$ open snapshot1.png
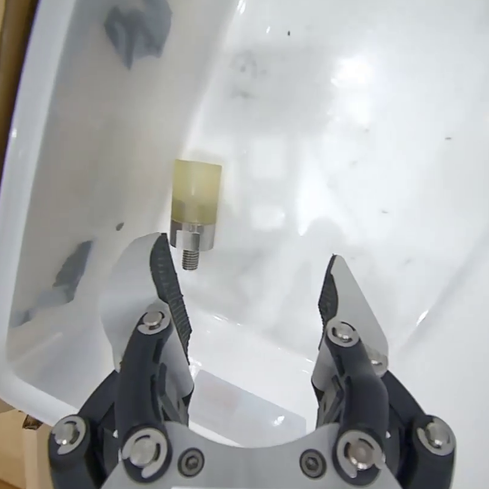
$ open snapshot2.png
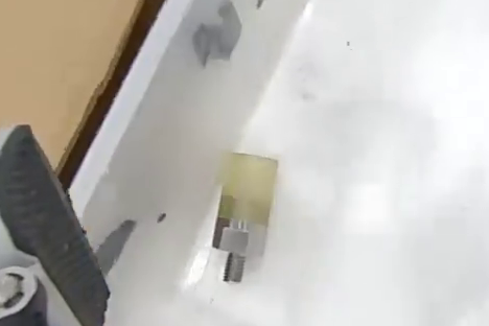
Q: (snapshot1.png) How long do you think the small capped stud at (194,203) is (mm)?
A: 58
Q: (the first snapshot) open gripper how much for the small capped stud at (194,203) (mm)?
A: 24
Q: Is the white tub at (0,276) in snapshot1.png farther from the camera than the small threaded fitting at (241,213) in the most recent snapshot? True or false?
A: False
